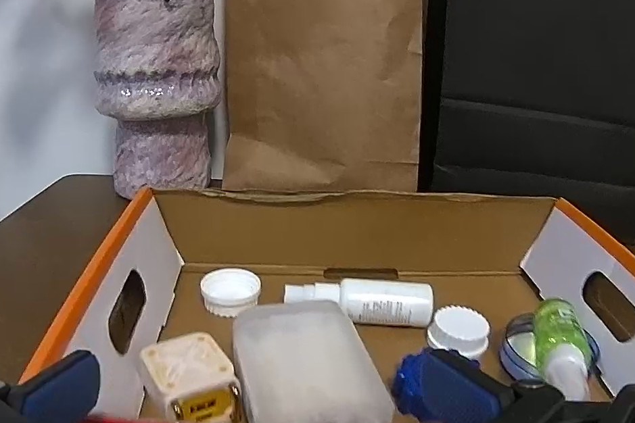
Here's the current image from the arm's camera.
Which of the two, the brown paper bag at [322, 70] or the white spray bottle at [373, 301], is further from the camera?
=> brown paper bag
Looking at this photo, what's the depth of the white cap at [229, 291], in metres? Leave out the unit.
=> 0.341
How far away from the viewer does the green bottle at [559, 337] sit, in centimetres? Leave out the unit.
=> 22.9
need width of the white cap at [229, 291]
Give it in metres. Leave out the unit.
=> 0.039
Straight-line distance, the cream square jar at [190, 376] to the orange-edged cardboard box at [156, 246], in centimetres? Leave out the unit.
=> 13.4
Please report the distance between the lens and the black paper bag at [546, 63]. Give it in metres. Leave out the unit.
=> 0.407
